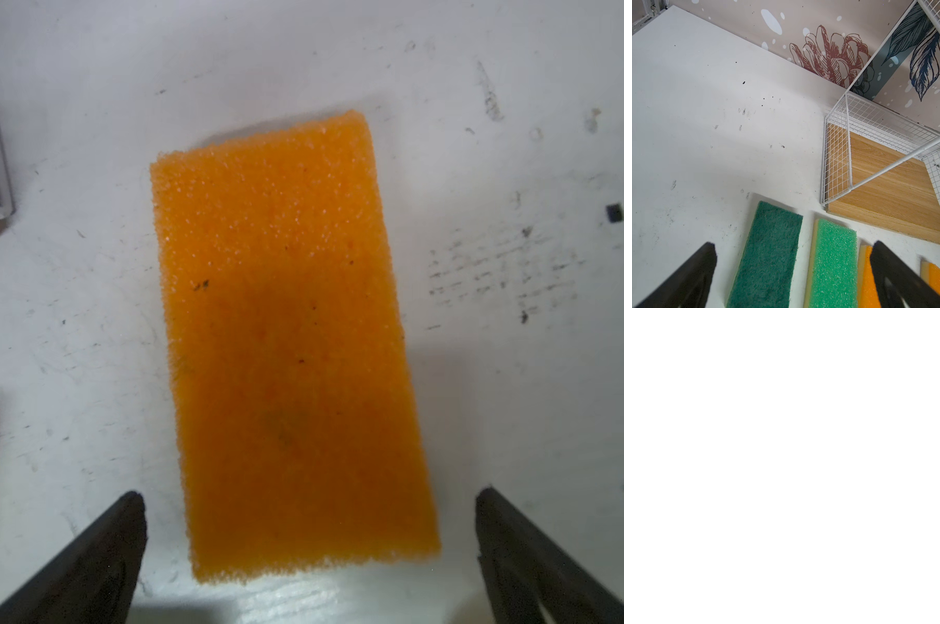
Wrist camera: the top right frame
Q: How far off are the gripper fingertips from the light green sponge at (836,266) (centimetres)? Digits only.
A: 19.1
